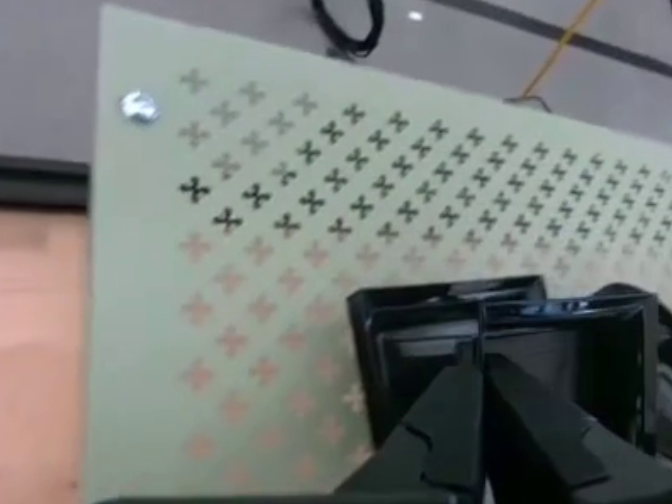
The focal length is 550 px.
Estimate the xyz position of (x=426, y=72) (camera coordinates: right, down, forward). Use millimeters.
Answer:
(263, -513, 1573)

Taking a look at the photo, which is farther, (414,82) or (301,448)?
(414,82)

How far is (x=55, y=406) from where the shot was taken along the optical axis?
0.257 m

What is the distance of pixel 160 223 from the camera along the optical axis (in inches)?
5.68

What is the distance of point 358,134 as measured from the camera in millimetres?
177

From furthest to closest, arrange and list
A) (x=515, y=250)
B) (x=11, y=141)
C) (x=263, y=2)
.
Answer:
1. (x=263, y=2)
2. (x=11, y=141)
3. (x=515, y=250)

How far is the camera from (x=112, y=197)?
0.142 metres

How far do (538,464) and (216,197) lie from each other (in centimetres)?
11.2

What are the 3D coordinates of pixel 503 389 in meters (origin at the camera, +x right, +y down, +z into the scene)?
(0.026, 0.022, 0.083)

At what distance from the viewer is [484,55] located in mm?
1696

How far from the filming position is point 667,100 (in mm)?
2055

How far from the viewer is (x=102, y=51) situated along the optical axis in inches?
6.06

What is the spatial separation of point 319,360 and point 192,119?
7.3 centimetres

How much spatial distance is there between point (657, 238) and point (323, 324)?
0.164 metres

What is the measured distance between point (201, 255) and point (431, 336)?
0.062 m

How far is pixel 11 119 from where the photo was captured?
112.6 centimetres

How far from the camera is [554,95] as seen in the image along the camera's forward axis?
1.777 meters

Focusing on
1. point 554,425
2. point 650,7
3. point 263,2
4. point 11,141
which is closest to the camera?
point 554,425

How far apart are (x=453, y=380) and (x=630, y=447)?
3.1cm

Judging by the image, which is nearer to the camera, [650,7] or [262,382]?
[262,382]

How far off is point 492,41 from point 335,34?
0.587m

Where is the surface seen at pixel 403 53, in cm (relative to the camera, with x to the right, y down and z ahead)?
(19.3, -55.7, 155.9)

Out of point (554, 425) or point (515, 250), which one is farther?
point (515, 250)
